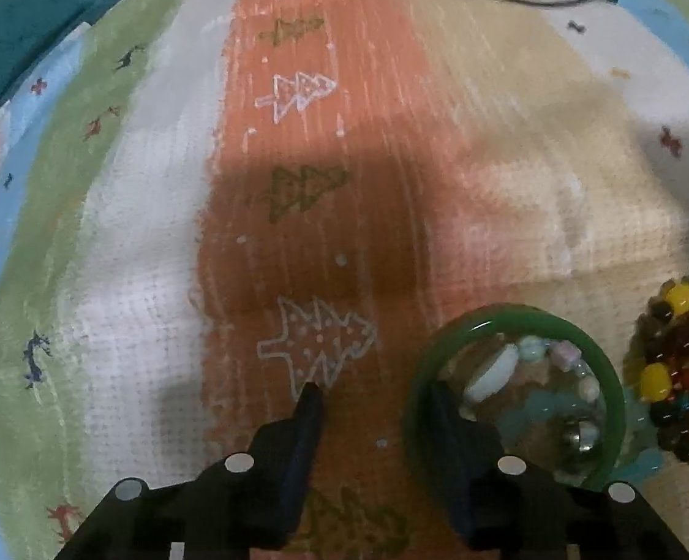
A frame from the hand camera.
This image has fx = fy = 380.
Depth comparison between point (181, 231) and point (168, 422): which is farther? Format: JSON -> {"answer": "point (181, 231)"}
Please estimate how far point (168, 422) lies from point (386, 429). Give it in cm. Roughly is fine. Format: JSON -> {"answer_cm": 8}
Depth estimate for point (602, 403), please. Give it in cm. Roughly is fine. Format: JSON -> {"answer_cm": 10}
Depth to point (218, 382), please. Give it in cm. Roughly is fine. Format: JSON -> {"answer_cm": 12}
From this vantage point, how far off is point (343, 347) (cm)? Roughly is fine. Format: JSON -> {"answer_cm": 12}
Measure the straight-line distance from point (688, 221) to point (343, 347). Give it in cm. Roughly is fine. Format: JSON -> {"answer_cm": 16}
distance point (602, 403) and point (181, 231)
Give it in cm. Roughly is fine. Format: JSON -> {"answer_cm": 17}
